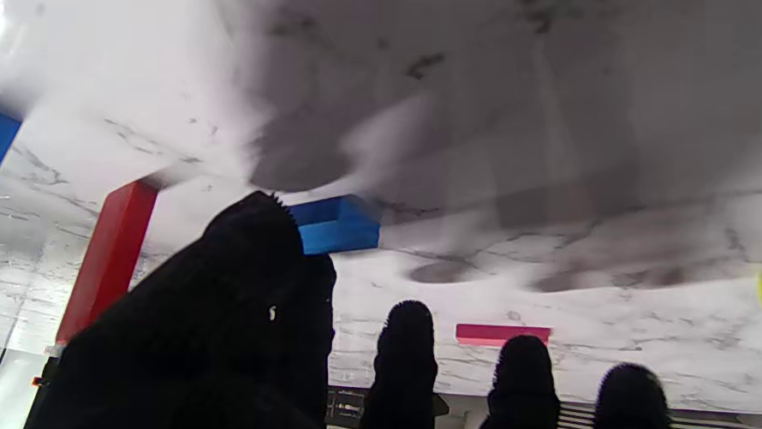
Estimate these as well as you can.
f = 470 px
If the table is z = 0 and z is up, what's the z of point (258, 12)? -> Its height is 0.0 inches.
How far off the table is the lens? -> It's 2.1 inches up.
